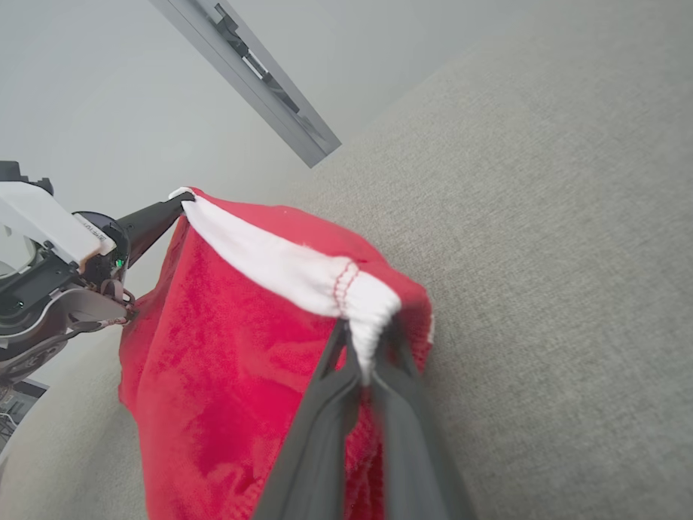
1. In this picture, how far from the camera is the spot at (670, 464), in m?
0.075 m
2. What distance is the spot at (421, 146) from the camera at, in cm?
23.4 cm
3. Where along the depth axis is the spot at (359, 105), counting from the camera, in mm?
585 mm
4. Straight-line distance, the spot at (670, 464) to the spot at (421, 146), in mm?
199 mm
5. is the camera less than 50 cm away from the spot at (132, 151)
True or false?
false
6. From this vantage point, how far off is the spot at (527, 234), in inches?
5.4 in
